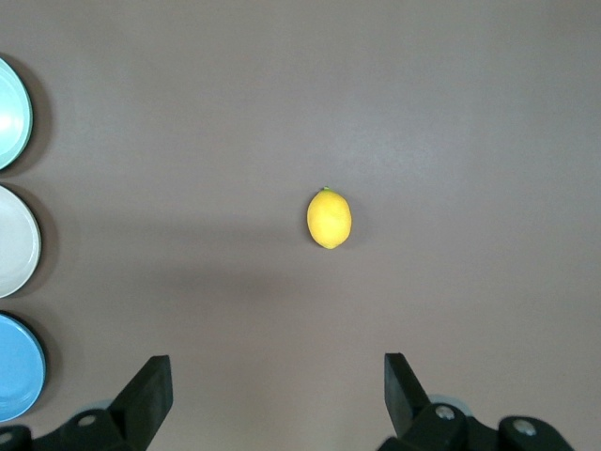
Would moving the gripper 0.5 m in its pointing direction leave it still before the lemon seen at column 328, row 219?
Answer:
No
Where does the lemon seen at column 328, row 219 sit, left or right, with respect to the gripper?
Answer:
right
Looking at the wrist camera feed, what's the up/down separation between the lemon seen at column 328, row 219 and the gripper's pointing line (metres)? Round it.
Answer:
0.03 up
